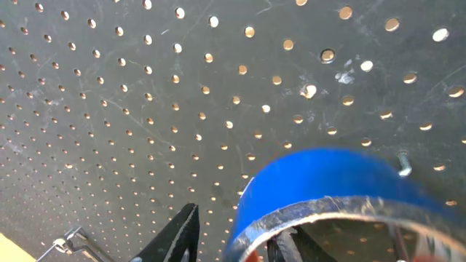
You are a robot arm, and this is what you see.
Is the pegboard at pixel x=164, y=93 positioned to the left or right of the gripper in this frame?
I'd say left.

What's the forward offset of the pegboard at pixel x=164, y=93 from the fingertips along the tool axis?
The pegboard at pixel x=164, y=93 is 8.4 cm ahead.

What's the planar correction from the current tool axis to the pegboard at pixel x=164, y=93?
It's 4.8 cm left and 2.0 cm up.

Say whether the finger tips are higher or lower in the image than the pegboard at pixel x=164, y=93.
In the image, the finger tips appear lower than the pegboard at pixel x=164, y=93.

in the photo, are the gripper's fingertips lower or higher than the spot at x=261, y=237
In the photo, the gripper's fingertips appear higher than the spot at x=261, y=237.

